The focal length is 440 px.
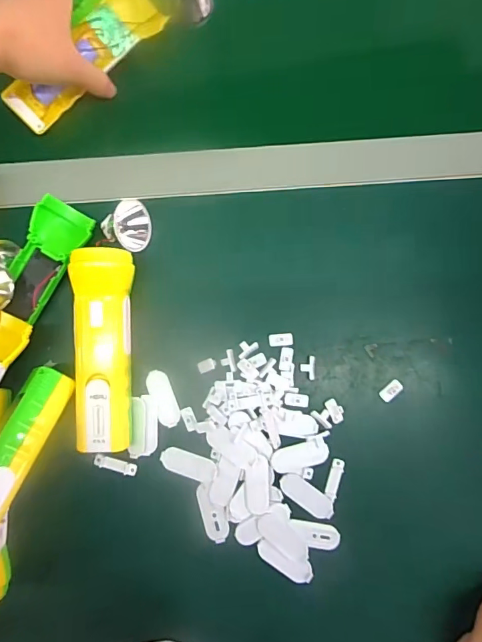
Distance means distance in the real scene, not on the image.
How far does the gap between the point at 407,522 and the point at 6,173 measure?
0.505 m

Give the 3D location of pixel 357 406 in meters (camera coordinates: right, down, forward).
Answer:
(0.101, 0.074, 0.384)

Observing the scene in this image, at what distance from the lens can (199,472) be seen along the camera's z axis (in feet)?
1.232

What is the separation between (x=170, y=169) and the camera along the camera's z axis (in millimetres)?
543

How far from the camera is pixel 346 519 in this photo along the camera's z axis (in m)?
0.450

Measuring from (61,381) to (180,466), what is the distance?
12.2 centimetres

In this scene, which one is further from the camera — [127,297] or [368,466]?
[368,466]

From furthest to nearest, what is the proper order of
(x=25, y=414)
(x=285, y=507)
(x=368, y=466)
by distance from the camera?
(x=368, y=466) → (x=285, y=507) → (x=25, y=414)

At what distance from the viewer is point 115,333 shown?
35.8 cm

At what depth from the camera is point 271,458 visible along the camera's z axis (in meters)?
0.376

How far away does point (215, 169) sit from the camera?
55.6 centimetres

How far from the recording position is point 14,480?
0.321 metres

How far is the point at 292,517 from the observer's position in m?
0.373

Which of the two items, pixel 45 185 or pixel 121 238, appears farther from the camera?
pixel 45 185

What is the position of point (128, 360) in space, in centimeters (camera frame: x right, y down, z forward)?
(-9.2, 3.3, 36.4)

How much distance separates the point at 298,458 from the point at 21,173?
373 mm

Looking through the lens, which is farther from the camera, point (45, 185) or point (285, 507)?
point (45, 185)

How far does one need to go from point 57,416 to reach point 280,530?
204mm

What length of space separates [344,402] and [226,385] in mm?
103

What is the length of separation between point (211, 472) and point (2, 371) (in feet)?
0.608

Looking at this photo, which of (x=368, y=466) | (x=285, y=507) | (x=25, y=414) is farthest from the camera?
(x=368, y=466)

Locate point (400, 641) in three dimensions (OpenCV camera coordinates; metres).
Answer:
(0.146, 0.294, 0.406)

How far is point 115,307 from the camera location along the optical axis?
0.357 meters
